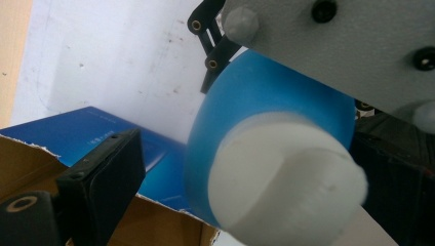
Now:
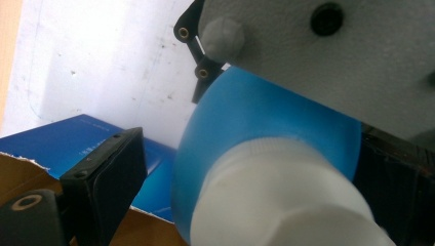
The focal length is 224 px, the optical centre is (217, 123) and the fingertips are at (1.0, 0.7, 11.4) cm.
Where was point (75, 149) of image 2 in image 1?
[83, 139]
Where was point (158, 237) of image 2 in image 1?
[162, 227]
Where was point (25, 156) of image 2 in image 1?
[37, 143]
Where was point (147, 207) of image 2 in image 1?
[153, 195]
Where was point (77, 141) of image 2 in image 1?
[85, 132]
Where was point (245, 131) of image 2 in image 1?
[254, 106]
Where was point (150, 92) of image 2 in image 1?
[156, 86]
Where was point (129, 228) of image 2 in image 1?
[134, 217]
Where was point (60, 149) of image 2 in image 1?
[69, 138]
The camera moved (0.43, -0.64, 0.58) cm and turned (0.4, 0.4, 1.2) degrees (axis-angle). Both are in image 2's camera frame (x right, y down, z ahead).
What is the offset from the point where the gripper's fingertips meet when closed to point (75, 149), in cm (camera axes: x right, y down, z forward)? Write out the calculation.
In image 1: (83, 139)
Lens distortion: small
With the camera's turn undone = (83, 139) rotated by (-0.4, -0.4, -1.2) degrees = (81, 143)
Disparity in x = 81 − 75 = 6 px, too small to triangulate
Depth ≈ 26.2 cm
Right of the camera ≈ -16.9 cm
Down from the camera ≈ 3.1 cm
Offset = (right, down, depth) − fingertips = (-16.9, 3.1, 26.2) − (1.0, 0.7, 11.4) = (-17.9, 2.4, 14.8) cm
If I closed now, would that point be between the fingertips? no
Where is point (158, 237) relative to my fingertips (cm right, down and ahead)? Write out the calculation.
In image 1: (162, 227)
Lens distortion: small
With the camera's turn undone = (162, 227) rotated by (-0.4, -0.4, -1.2) degrees = (162, 230)
Disparity in y = 230 − 237 = -7 px, too small to triangulate
Depth ≈ 31.0 cm
Right of the camera ≈ -8.3 cm
Down from the camera ≈ 16.0 cm
Offset = (right, down, depth) − fingertips = (-8.3, 16.0, 31.0) − (1.0, 0.7, 11.4) = (-9.3, 15.3, 19.6) cm
If I closed now, would that point be between the fingertips? no
